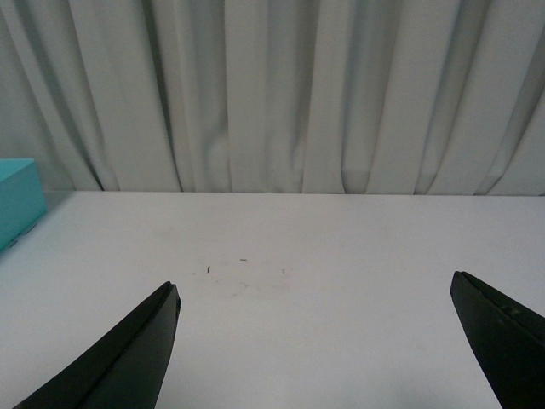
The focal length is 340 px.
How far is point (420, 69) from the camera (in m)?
0.52
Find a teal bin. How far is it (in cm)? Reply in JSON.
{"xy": [18, 179], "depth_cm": 54.4}
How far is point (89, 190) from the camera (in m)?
0.70
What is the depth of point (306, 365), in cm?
36.1
